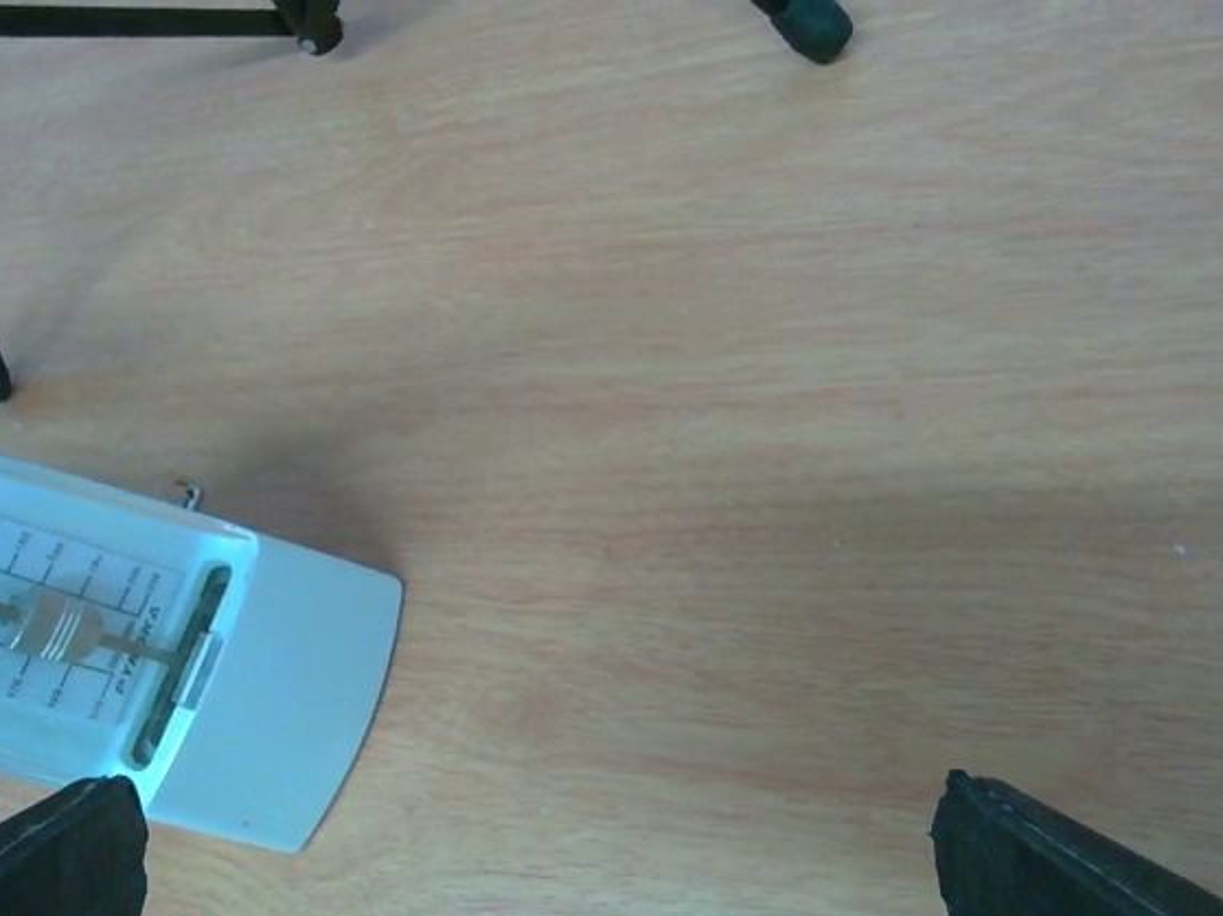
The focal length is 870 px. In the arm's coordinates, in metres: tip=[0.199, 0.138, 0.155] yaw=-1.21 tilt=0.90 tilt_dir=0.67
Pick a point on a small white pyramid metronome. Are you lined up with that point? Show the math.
Small white pyramid metronome: at (47, 625)
Spot straight below the gripper: (742, 855)
Offset right in the picture ~ -0.137 m
Offset up in the picture ~ 0.047 m
Picture right, in the arm's axes = (cos(yaw), sin(yaw)) = (cos(-1.21), sin(-1.21)) = (0.353, -0.936)
Picture up, in the arm's axes = (-sin(yaw), cos(yaw)) = (0.936, 0.353)
Move = offset right * picture right + offset up * picture up = -0.137 * (0.353, -0.936) + 0.047 * (0.936, 0.353) = (-0.004, 0.145) m
Target = tip + move = (0.199, 0.138) + (-0.004, 0.145) = (0.195, 0.283) m
Length of the move = sqrt((-0.004)**2 + 0.145**2) = 0.145 m
Lined up (within 0.02 m)? 0.145 >= 0.02, so no
